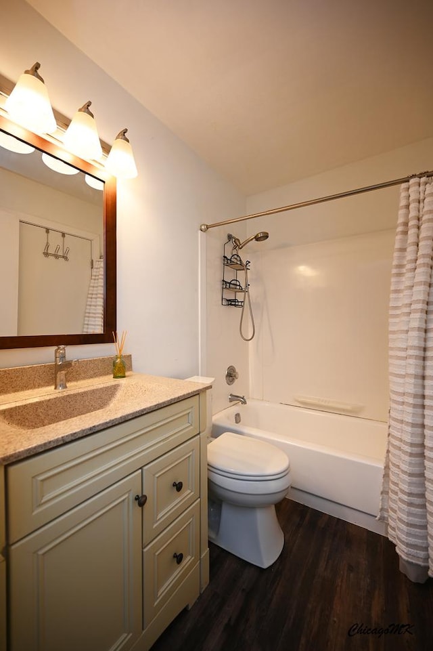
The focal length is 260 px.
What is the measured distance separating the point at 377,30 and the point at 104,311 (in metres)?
1.75

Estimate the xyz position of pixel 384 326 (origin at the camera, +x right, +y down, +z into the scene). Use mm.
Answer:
(1268, 10, 1924)

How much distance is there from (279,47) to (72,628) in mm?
2223

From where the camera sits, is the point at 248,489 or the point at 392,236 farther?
the point at 392,236

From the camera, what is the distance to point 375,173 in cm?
195

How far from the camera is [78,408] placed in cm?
101

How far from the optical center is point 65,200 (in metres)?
1.15

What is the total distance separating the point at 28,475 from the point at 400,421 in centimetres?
151

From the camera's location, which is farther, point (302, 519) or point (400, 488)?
point (302, 519)

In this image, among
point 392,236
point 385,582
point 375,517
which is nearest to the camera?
point 385,582

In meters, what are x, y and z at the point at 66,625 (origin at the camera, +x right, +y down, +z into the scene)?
(-0.37, 0.75, 0.63)

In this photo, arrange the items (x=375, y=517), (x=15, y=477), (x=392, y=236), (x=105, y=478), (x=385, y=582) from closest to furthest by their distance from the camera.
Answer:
(x=15, y=477) → (x=105, y=478) → (x=385, y=582) → (x=375, y=517) → (x=392, y=236)

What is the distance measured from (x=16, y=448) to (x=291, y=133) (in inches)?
84.4

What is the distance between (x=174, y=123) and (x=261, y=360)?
1.98m

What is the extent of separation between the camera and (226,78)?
133 centimetres

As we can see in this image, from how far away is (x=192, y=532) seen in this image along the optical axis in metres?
1.04

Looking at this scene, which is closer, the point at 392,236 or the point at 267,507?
the point at 267,507

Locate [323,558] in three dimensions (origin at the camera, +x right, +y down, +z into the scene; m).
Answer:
(0.54, 1.17, 1.28)

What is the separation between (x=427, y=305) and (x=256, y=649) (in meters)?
1.55

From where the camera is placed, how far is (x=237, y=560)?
128cm

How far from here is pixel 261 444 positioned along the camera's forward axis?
147 cm

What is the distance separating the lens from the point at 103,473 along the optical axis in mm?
718

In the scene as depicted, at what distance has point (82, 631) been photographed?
0.67 metres
